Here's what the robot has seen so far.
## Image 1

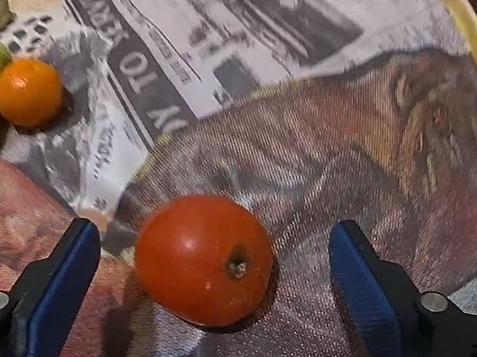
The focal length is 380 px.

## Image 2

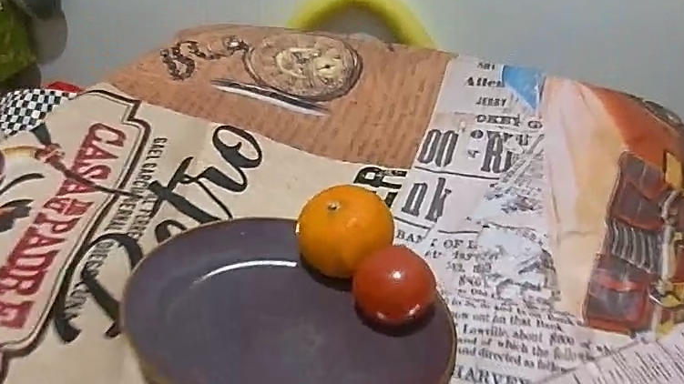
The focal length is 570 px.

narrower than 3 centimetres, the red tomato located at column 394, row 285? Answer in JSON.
{"result": false}
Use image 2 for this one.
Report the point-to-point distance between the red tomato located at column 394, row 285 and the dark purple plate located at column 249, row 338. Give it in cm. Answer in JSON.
{"result_cm": 9.0}
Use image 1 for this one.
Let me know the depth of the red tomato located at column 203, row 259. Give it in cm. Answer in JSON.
{"result_cm": 11.4}
